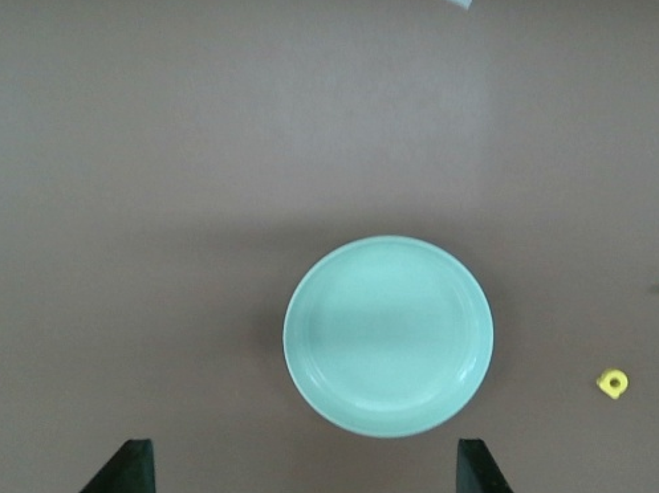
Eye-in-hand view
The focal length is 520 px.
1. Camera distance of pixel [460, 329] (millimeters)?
495 mm.
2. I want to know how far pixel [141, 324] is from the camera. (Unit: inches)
20.3 in.
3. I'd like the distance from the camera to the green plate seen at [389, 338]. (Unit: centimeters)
50.2 cm.
